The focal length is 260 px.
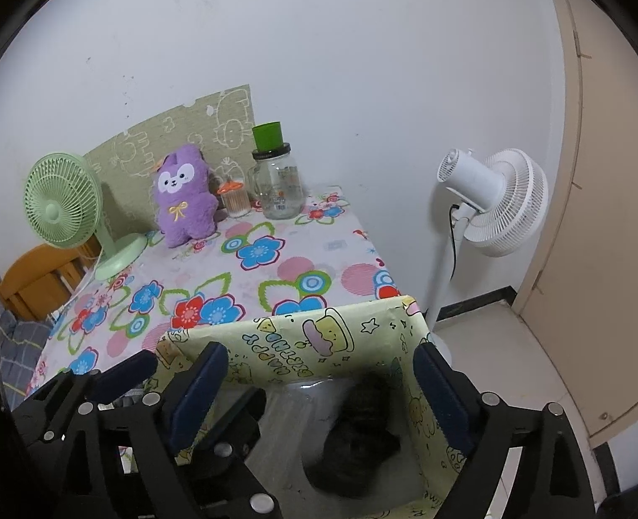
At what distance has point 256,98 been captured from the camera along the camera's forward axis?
1.570 ft

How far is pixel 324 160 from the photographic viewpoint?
23.19 inches

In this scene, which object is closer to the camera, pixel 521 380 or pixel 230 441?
pixel 230 441

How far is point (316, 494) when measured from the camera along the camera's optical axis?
13.5 cm

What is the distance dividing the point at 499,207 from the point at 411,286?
0.472m

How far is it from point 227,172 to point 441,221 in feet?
2.078

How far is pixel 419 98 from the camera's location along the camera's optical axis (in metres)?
0.518

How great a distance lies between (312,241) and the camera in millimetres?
422

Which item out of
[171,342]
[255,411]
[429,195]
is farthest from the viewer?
[429,195]

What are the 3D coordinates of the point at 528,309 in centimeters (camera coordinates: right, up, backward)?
(102.5, -22.6, -93.6)

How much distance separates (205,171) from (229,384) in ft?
1.462

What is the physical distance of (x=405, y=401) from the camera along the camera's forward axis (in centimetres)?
16.6

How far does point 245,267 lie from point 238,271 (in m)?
0.013

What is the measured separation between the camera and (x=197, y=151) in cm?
49.5

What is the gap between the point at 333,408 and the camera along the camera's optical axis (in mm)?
193

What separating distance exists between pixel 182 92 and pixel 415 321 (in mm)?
619

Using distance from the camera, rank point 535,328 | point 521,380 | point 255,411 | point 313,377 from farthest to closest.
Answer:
1. point 535,328
2. point 521,380
3. point 313,377
4. point 255,411

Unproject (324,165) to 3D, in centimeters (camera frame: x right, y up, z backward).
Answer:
(1.3, 22.7, -59.7)

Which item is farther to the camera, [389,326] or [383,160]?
[383,160]

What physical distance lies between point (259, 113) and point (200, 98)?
0.471ft

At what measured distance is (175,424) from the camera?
0.059 meters

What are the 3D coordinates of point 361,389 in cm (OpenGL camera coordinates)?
(3.7, -11.1, -19.9)
